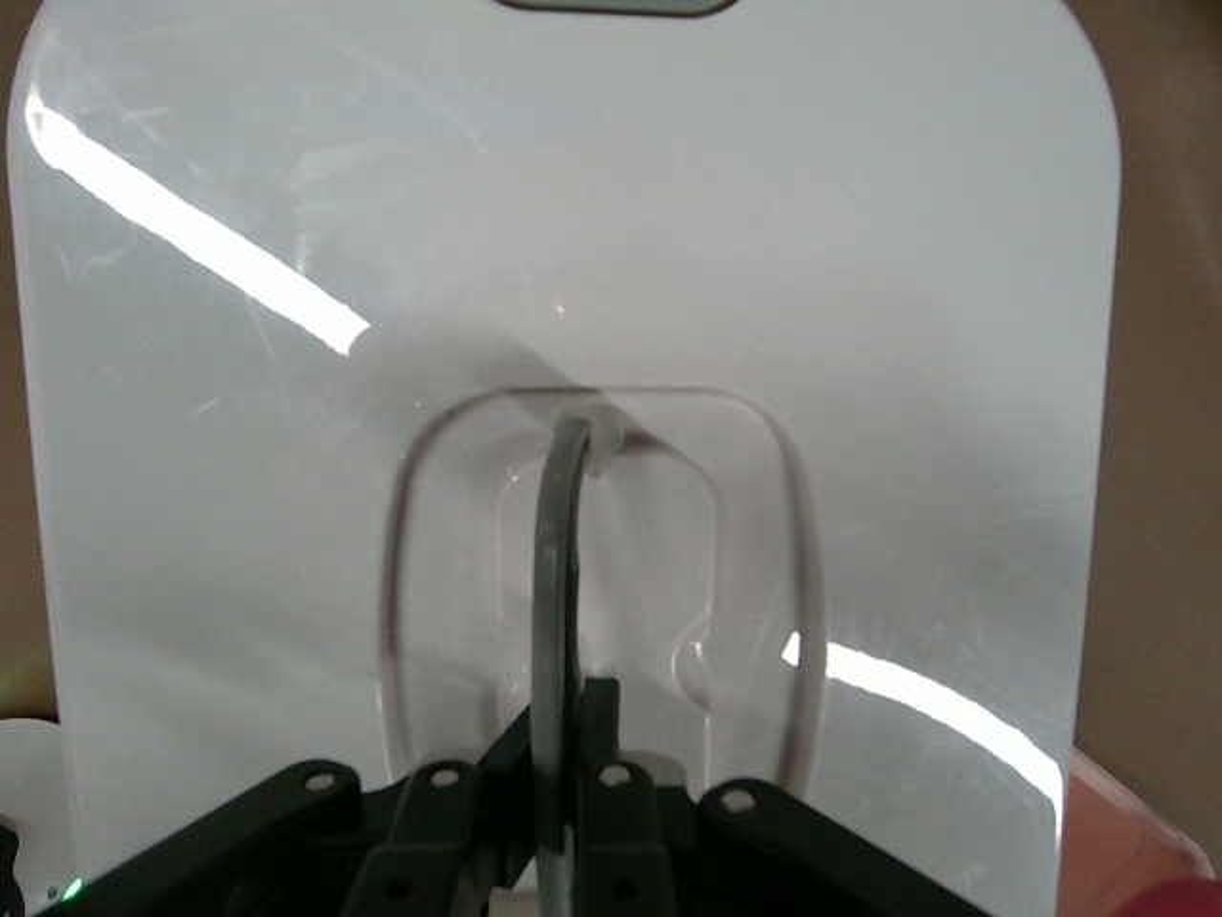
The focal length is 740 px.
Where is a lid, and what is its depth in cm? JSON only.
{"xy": [571, 230], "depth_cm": 15.1}
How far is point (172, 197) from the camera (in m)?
0.144
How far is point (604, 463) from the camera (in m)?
0.163
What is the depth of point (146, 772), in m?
0.167
